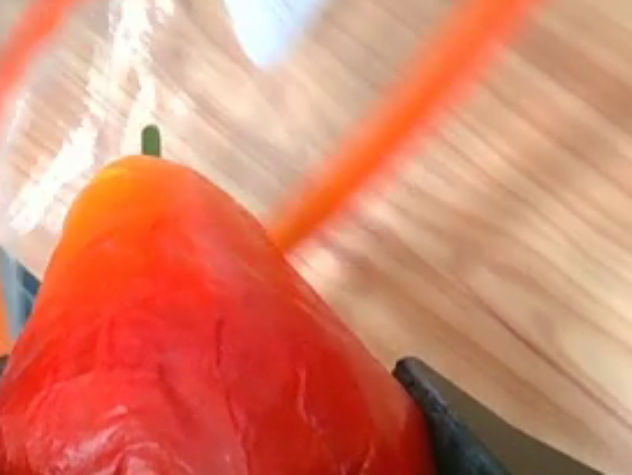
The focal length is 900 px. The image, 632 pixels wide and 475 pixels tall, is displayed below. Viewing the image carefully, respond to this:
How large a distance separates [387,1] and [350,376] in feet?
0.459

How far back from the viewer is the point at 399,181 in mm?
224

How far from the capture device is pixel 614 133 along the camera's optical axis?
8.38 inches

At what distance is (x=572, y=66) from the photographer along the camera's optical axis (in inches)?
8.49

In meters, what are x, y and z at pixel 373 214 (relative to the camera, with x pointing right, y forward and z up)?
(0.014, 0.226, 0.006)

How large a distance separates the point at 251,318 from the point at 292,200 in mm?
124

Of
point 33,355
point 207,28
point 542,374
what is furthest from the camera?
point 207,28

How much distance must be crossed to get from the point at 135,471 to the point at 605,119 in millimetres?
157

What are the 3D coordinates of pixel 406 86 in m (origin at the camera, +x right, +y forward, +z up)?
(0.022, 0.225, 0.037)

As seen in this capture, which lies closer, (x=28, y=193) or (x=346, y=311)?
(x=346, y=311)

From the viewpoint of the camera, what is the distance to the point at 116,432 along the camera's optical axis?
0.305 feet

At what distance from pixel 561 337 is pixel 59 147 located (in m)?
0.141

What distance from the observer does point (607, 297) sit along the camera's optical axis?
0.695 feet

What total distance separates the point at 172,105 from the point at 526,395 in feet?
0.381

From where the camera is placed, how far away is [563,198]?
0.215 meters

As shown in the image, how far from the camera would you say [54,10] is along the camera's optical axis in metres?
0.249

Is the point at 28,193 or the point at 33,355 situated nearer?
the point at 33,355

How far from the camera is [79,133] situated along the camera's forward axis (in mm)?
245

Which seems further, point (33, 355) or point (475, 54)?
point (475, 54)

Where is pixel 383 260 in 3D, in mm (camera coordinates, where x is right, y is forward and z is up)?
(16, 224, -6)

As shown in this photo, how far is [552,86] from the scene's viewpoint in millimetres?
216

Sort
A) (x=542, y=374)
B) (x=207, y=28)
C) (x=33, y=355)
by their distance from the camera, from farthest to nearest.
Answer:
(x=207, y=28) > (x=542, y=374) > (x=33, y=355)
